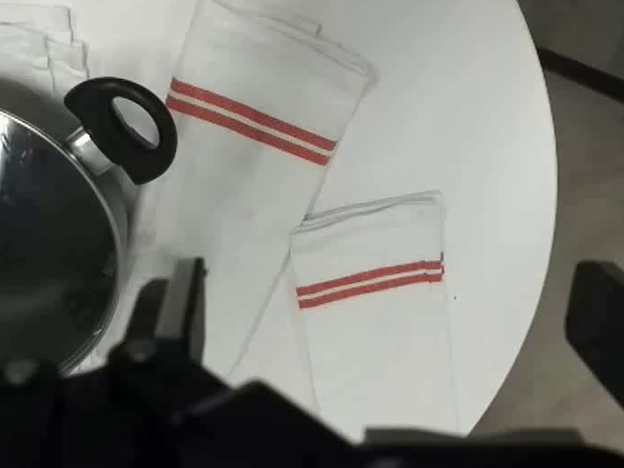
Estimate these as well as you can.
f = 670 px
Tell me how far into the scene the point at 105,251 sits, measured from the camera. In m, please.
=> about 0.467 meters
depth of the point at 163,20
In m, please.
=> about 0.508 meters
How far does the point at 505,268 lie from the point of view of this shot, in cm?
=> about 66.8 centimeters
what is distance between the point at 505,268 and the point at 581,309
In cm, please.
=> about 52.1 centimeters
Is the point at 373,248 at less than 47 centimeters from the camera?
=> nope
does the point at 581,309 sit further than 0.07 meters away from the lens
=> yep
